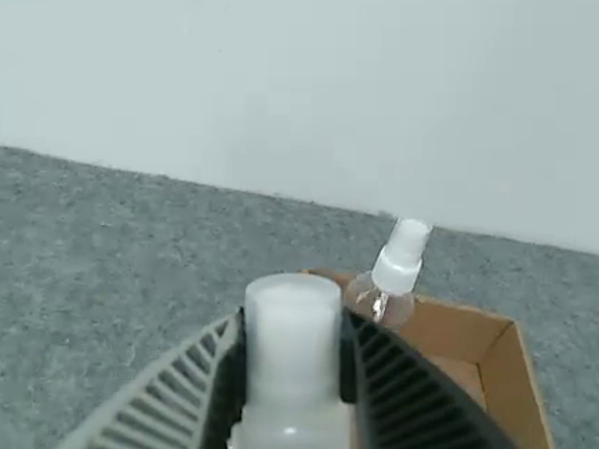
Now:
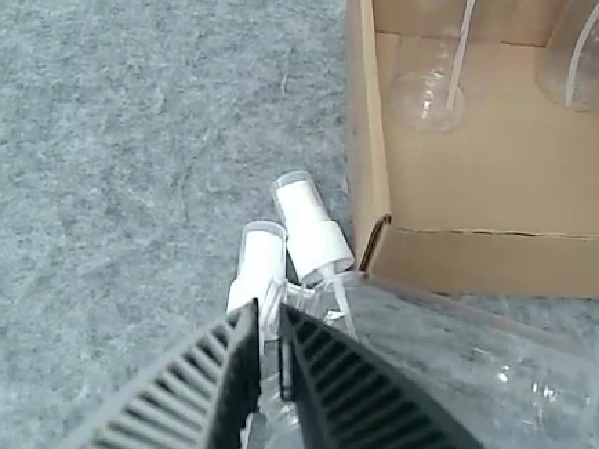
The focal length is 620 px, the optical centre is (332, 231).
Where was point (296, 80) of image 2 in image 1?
hidden
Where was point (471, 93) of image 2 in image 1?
hidden
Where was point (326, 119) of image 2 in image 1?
hidden
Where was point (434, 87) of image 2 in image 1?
hidden
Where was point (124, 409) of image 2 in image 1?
on the gripper
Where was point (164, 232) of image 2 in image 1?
out of view
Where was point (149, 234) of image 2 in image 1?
out of view
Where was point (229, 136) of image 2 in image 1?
hidden
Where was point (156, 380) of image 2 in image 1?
on the gripper
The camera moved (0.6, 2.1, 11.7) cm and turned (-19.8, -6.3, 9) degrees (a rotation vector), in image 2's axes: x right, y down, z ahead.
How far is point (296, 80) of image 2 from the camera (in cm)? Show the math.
Match in image 1: hidden, so can't triangulate
Depth by eye ≈ 35.8 cm
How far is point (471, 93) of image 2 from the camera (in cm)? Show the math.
Match in image 1: hidden, so can't triangulate
Depth by eye ≈ 36.9 cm
